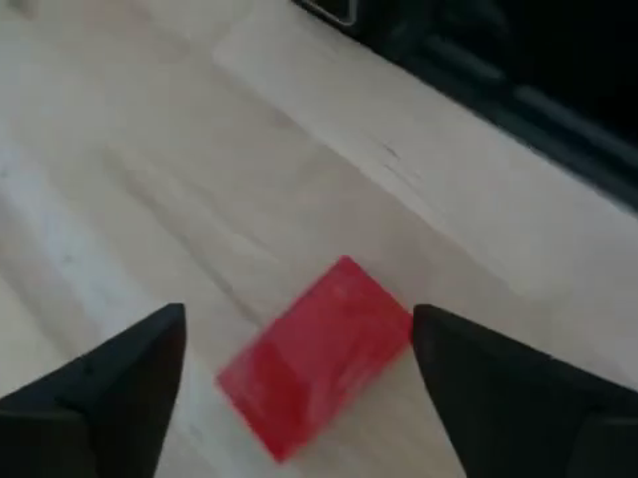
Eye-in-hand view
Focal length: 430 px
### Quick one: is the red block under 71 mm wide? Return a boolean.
True

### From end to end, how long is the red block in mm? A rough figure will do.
Roughly 62 mm

